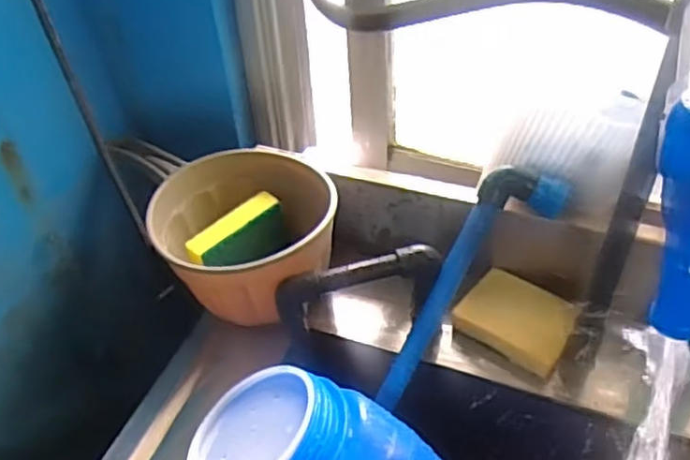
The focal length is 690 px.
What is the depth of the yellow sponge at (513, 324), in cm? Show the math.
Endpoints: (464, 295), (566, 346)
Real size ≈ 10.6 cm
Size in pixels = √((566 − 464)² + (346 − 295)²) = 114 px
Depth = focal length × real size / size in pixels = 690 × 10.6 / 114 = 64.2 cm
